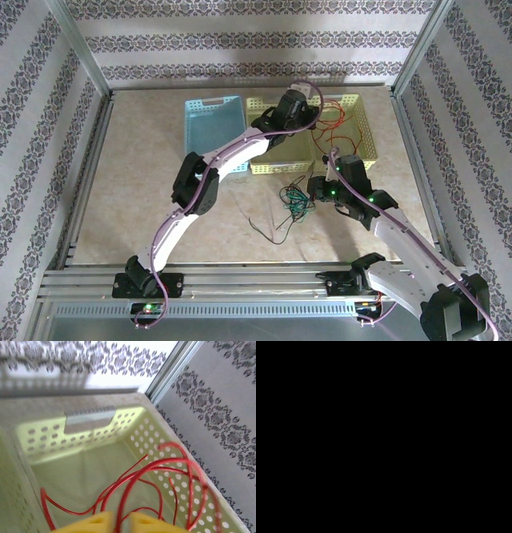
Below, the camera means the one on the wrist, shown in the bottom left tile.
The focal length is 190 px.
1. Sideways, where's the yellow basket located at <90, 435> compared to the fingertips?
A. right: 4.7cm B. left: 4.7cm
B
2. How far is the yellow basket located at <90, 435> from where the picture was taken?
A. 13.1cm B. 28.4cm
B
